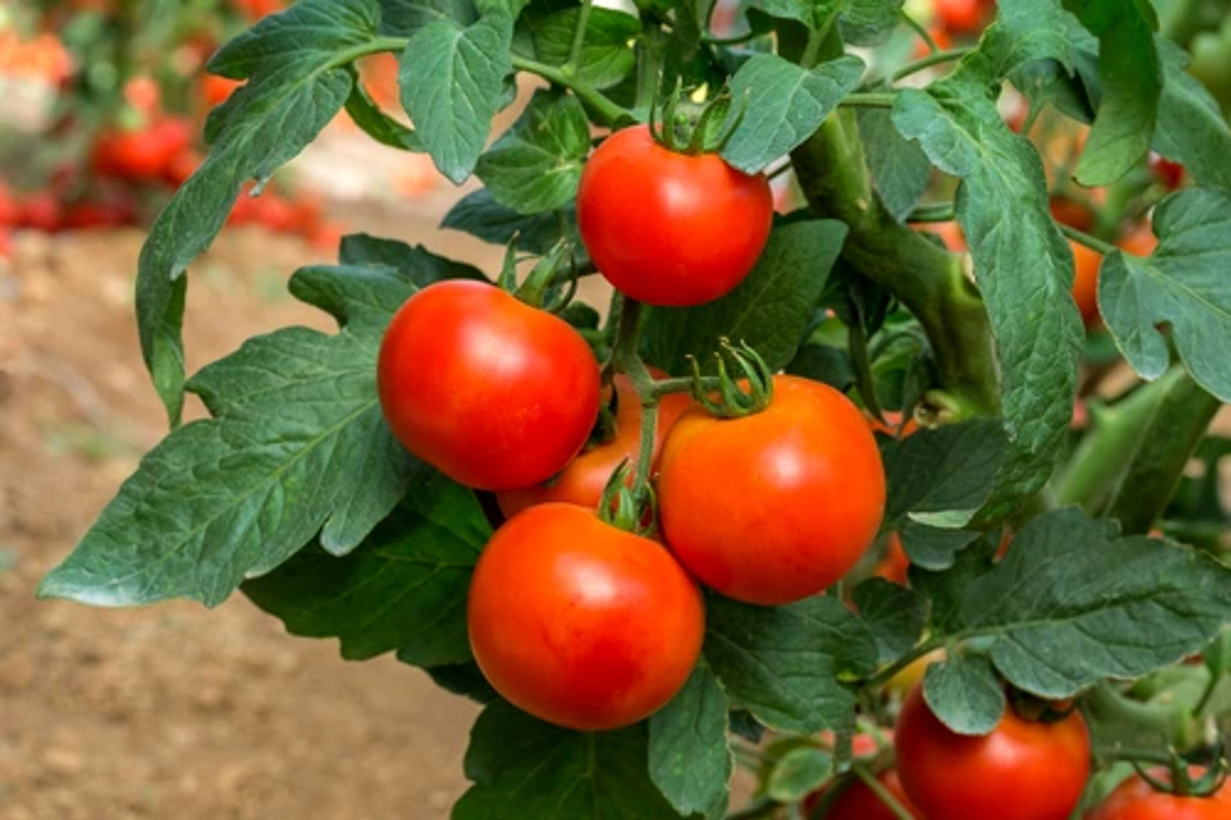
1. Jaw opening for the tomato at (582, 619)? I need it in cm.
About 7.1 cm.
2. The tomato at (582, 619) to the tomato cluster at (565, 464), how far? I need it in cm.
About 5.1 cm, straight-line.
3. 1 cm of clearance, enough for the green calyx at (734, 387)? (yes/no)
No.
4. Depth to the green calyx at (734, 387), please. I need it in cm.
Maybe 72.9 cm.
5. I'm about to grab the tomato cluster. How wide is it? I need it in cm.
I'd say 13.5 cm.
